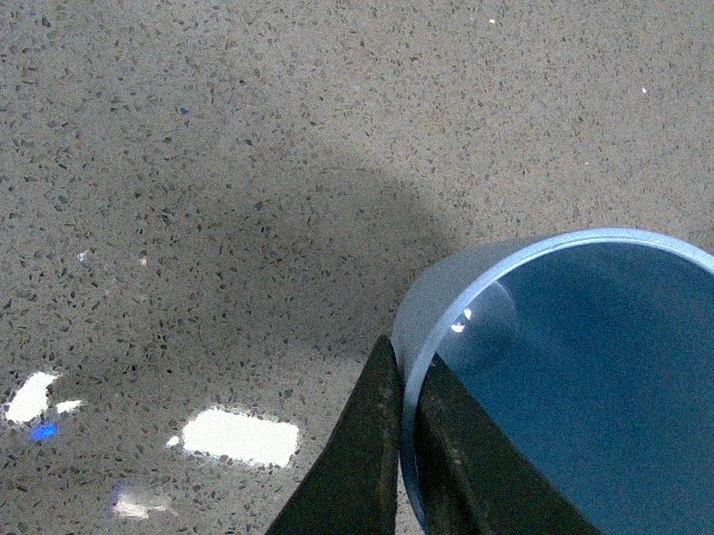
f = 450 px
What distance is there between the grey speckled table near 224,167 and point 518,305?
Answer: 12.2 cm
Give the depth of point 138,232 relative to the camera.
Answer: 15.6 cm
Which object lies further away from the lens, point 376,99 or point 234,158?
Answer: point 376,99
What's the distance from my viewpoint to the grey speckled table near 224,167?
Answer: 16.9 cm
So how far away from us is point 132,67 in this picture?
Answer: 15.7 cm
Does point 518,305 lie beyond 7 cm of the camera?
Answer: yes
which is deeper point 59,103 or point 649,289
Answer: point 59,103
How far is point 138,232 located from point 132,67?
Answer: 5.9 cm
